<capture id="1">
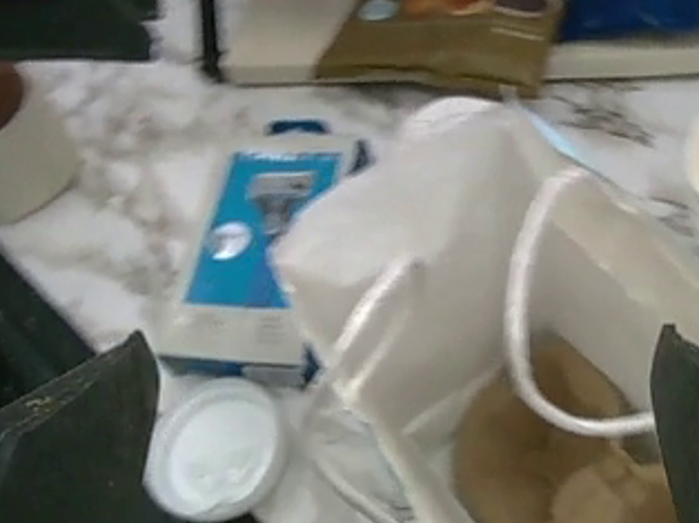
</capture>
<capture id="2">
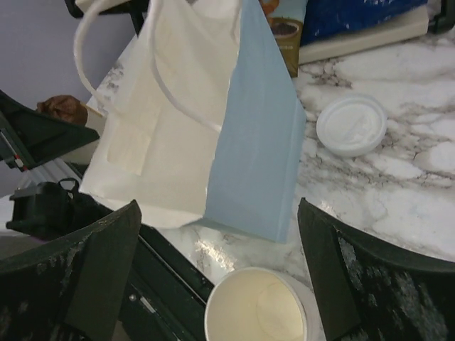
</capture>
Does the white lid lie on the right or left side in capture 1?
left

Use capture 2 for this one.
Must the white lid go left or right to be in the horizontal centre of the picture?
left

